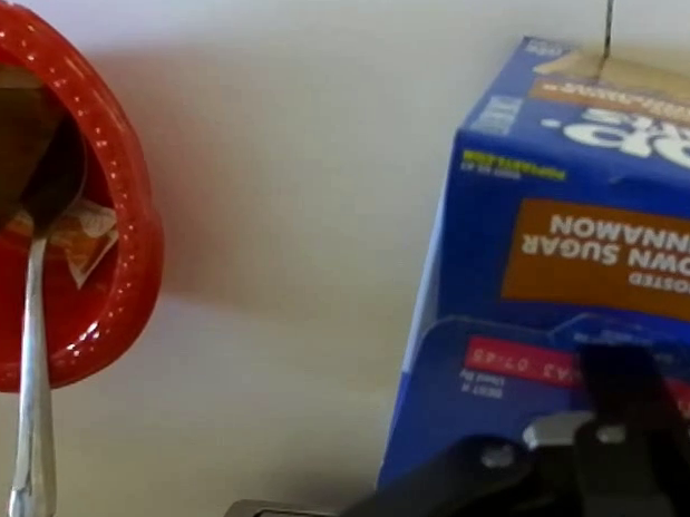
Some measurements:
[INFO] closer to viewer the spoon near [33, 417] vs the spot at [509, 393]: spot at [509, 393]
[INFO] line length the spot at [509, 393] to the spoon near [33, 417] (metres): 0.21
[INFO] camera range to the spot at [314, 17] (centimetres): 29
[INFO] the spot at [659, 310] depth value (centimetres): 15
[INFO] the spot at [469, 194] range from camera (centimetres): 15
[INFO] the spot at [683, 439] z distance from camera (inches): 5
